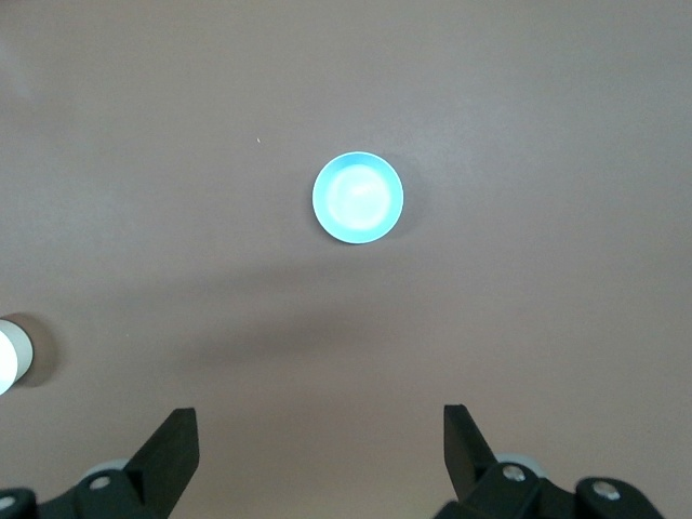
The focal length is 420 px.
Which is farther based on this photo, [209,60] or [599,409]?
[599,409]

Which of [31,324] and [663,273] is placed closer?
[663,273]

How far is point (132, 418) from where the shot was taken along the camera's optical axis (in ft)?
2.140

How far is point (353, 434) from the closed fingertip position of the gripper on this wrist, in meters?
0.522

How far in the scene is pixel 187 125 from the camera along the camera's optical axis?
1.935ft

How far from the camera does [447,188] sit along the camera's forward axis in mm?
590

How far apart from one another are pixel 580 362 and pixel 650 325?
0.369 ft

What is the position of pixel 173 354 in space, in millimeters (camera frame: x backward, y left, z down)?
(-636, 267, 142)

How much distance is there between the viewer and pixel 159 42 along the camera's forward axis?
0.576 meters

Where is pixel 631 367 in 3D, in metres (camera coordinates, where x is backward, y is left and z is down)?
(-0.613, -0.419, 0.157)

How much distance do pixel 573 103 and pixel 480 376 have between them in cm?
40.8

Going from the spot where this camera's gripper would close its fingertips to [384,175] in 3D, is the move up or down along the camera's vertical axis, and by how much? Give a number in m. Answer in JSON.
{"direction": "up", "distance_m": 0.178}

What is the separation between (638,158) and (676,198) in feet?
0.259

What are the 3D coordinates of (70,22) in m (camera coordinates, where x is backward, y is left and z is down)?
(-0.576, 0.386, -0.332)

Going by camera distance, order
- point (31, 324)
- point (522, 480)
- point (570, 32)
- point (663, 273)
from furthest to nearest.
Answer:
point (31, 324) → point (663, 273) → point (570, 32) → point (522, 480)

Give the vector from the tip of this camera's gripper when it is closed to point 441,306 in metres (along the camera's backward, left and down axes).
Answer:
(-0.449, -0.147, 0.007)

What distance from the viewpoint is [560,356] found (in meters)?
0.615

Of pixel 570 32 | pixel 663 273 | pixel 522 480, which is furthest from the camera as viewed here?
pixel 663 273

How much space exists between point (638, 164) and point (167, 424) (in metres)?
0.664

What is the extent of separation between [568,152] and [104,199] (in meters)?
0.665

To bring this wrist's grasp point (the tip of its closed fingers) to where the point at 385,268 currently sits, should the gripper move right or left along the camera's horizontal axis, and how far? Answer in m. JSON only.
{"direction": "right", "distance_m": 0.064}

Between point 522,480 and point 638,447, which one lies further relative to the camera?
point 638,447

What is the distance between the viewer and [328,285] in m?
0.614

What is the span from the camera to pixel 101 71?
58.4 cm

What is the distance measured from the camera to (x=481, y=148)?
58.1cm

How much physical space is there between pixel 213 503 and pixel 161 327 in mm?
299

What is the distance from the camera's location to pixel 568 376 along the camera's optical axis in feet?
2.030
